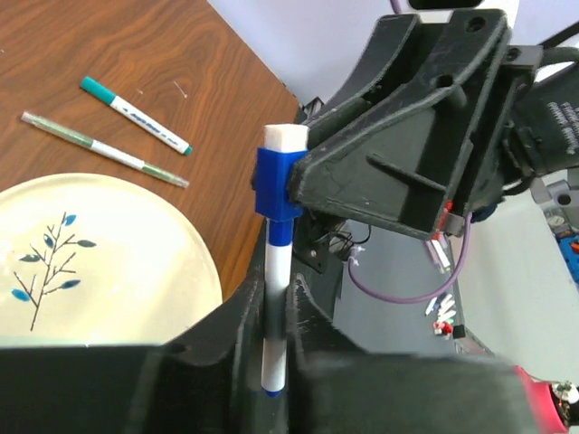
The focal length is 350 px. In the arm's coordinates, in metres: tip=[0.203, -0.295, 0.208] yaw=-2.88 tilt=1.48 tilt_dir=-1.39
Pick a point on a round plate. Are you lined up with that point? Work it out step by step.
Round plate: at (105, 266)
Where the gripper would land, going straight down: (107, 357)
Offset right in the picture ≈ -0.021 m
Offset up in the picture ≈ 0.068 m
Picture right, in the arm's axes = (cos(yaw), sin(yaw)) = (cos(-2.88), sin(-2.88)) = (-0.966, -0.259)
Picture up, in the arm's axes = (-sin(yaw), cos(yaw)) = (0.259, -0.966)
Move = offset right × picture right + offset up × picture up = -0.021 × (-0.966, -0.259) + 0.068 × (0.259, -0.966) = (0.038, -0.060) m
Target = tip + move = (0.203, -0.295) + (0.038, -0.060) = (0.241, -0.355) m
Distance to move = √(0.038² + (-0.060)²) = 0.071 m
Lined up (within 0.02 m)? 0.071 ≥ 0.02, so no
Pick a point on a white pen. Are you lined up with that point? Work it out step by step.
White pen: at (89, 85)
Where the gripper would land, going straight down: (107, 357)
Offset right in the picture ≈ -0.091 m
Offset up in the picture ≈ 0.237 m
Picture right, in the arm's axes = (cos(yaw), sin(yaw)) = (cos(-2.88), sin(-2.88)) = (-0.966, -0.259)
Picture up, in the arm's axes = (-sin(yaw), cos(yaw)) = (0.259, -0.966)
Move = offset right × picture right + offset up × picture up = -0.091 × (-0.966, -0.259) + 0.237 × (0.259, -0.966) = (0.149, -0.205) m
Target = tip + move = (0.203, -0.295) + (0.149, -0.205) = (0.352, -0.500) m
Distance to move = √(0.149² + (-0.205)²) = 0.253 m
Lined up (within 0.02 m)? 0.253 ≥ 0.02, so no
